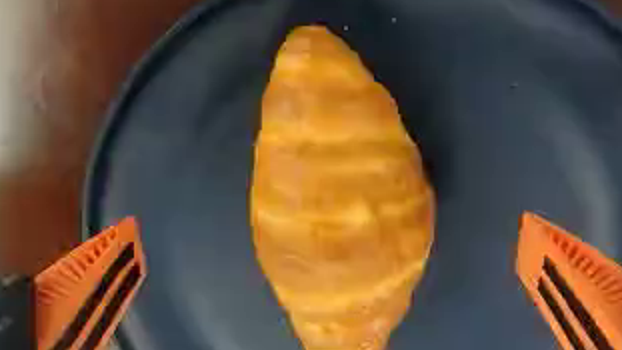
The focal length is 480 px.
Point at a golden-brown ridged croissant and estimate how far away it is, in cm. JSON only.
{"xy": [343, 203], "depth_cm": 15.4}
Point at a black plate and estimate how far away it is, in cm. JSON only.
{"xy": [539, 109], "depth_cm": 18.2}
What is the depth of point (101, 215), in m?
0.202
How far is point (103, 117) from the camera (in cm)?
20.6
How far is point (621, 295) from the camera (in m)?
0.133
